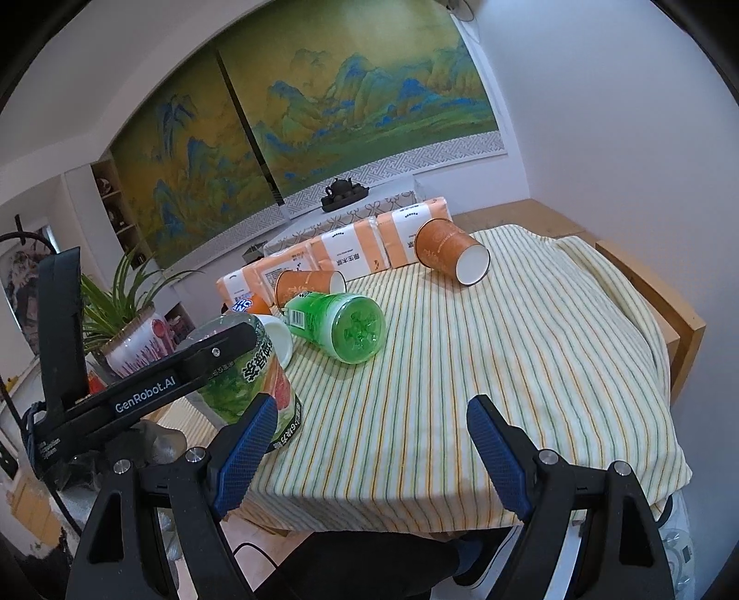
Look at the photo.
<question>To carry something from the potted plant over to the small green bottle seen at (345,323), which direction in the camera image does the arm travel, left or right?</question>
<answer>right</answer>
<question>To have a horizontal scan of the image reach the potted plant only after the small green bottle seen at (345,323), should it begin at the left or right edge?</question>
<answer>right</answer>
